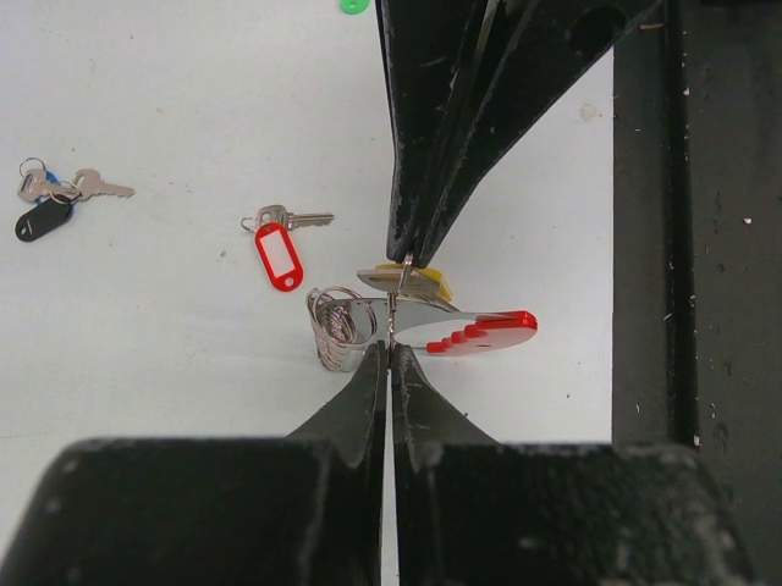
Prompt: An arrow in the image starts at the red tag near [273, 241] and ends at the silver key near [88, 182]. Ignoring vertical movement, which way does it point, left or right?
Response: left

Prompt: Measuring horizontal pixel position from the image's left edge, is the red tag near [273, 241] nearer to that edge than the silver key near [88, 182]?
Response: no

